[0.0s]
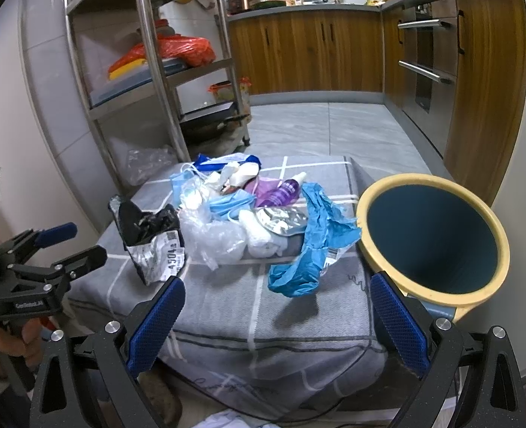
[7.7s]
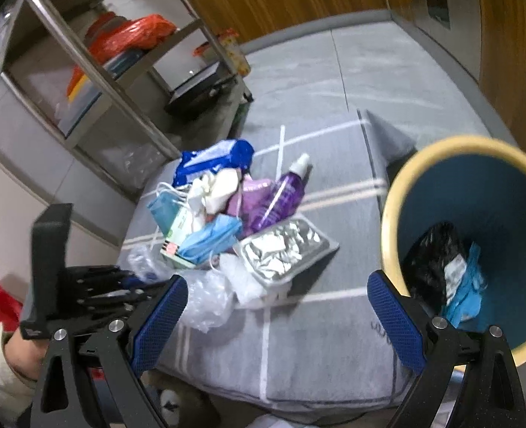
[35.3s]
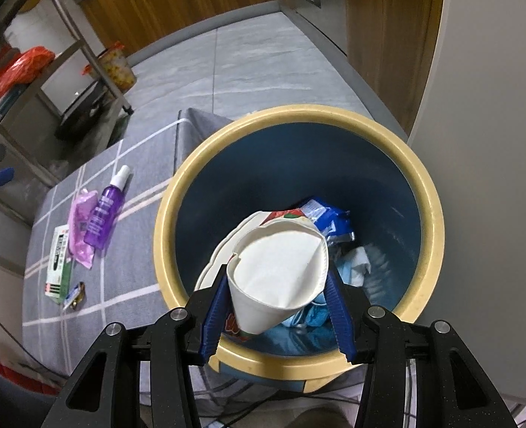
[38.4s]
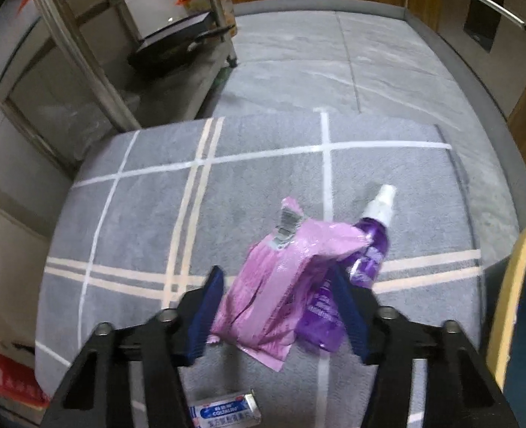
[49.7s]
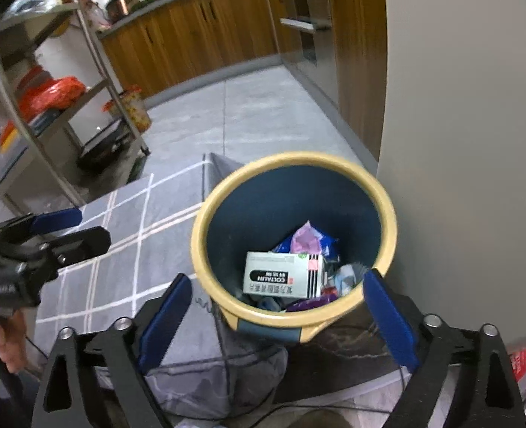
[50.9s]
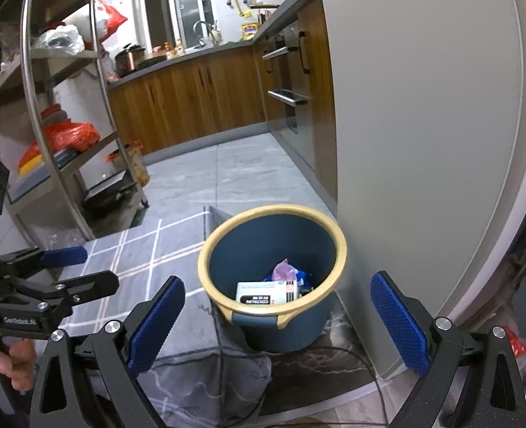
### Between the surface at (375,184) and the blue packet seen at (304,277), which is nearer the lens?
The surface at (375,184)

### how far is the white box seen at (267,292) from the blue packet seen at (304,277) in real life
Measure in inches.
About 4.0 inches

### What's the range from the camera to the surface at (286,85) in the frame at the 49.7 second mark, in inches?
About 46.7 inches

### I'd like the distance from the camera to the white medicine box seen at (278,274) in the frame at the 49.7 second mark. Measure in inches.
About 14.2 inches

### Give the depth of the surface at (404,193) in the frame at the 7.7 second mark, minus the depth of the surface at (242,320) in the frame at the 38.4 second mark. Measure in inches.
3.0 inches

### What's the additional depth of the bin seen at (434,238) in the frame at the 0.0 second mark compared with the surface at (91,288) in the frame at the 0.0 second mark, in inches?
About 2.5 inches

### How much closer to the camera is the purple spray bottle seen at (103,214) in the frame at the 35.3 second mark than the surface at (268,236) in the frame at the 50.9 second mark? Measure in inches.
10.1 inches

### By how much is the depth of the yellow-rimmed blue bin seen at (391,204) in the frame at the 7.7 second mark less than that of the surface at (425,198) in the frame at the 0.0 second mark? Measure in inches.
5.8 inches

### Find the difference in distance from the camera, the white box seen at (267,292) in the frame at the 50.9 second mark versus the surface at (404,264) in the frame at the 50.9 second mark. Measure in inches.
About 8.0 inches

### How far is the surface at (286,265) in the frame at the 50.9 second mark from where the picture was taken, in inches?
About 18.7 inches

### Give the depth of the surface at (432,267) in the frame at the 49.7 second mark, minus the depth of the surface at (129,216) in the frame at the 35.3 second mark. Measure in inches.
-2.2 inches

